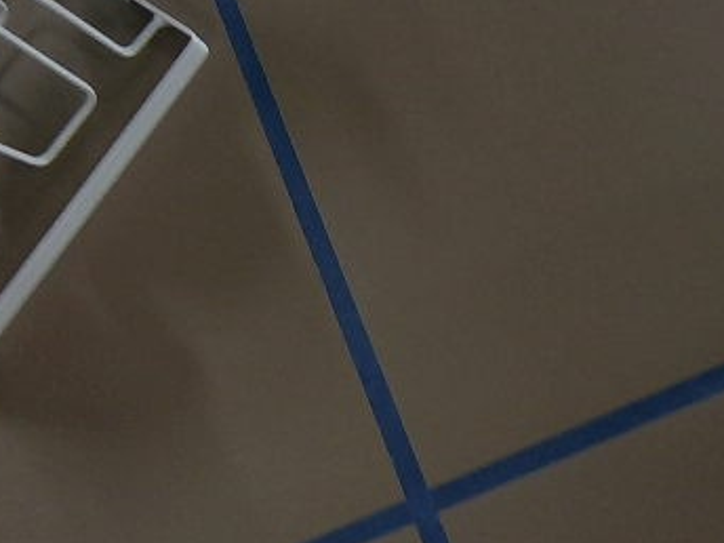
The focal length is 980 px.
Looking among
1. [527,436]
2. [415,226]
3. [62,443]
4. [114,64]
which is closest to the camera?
[527,436]

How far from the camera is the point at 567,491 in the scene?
1.295 feet

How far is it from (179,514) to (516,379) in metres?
0.17

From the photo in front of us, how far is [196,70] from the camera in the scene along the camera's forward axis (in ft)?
1.66

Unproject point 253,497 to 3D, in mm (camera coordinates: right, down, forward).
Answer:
(-48, 100, 442)

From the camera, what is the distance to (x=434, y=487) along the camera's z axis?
0.41 m

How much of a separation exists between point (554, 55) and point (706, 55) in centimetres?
6.7

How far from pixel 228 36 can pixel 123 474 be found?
0.726 feet

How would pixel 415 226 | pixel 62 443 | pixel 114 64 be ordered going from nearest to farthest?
pixel 415 226, pixel 62 443, pixel 114 64

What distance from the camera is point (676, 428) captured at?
0.39 m

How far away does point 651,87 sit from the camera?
1.379 feet

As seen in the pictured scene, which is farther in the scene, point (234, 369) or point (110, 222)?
point (110, 222)

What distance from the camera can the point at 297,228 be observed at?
1.527 ft

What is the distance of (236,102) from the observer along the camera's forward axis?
0.49 metres

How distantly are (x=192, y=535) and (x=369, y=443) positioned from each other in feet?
0.30

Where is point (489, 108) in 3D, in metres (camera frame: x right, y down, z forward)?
(0.058, -0.075, 0.445)

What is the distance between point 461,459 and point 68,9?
12.86 inches

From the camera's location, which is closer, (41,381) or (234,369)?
(234,369)

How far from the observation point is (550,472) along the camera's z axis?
1.308 feet

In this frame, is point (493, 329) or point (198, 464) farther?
point (198, 464)

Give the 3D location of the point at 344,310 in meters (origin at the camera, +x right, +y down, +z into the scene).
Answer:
(-0.008, 0.018, 0.448)

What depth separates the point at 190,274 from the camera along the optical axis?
0.48 meters
